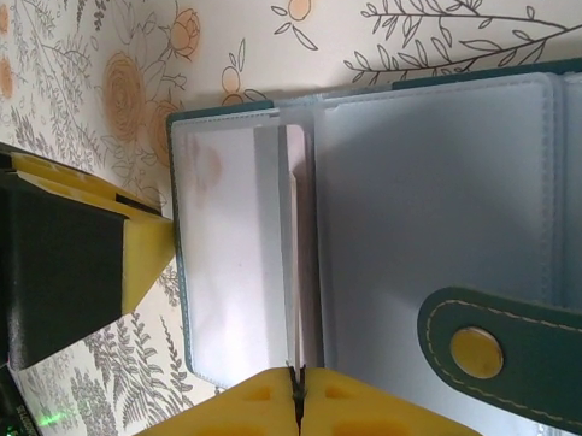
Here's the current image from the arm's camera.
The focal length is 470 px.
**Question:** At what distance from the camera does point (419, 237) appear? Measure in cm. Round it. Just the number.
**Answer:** 11

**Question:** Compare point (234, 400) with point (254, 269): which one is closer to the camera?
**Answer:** point (234, 400)

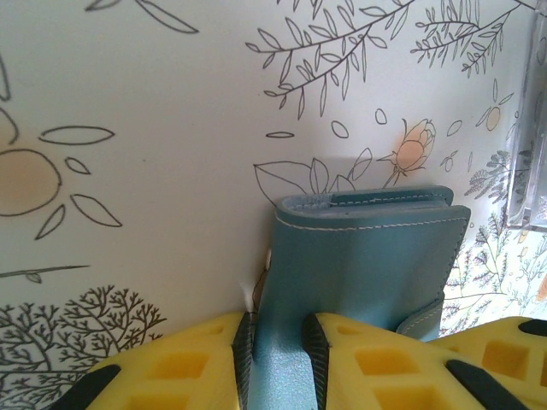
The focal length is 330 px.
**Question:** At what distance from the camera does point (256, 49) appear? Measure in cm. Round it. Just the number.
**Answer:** 7

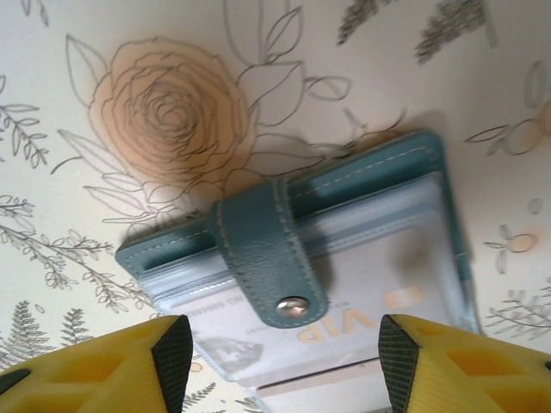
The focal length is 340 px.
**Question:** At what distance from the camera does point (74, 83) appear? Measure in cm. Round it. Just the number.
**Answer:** 8

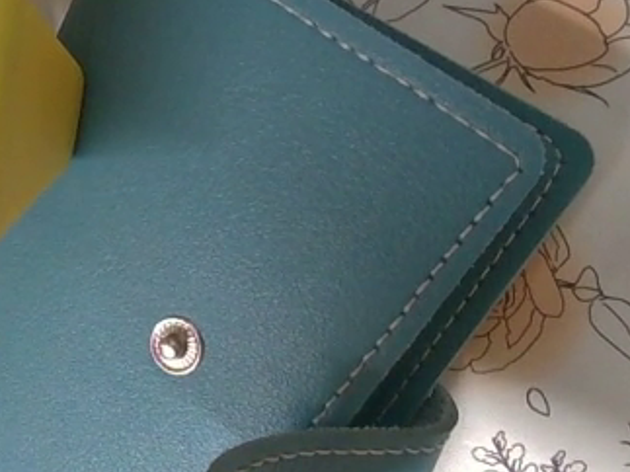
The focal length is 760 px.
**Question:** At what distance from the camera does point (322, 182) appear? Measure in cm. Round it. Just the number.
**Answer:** 10

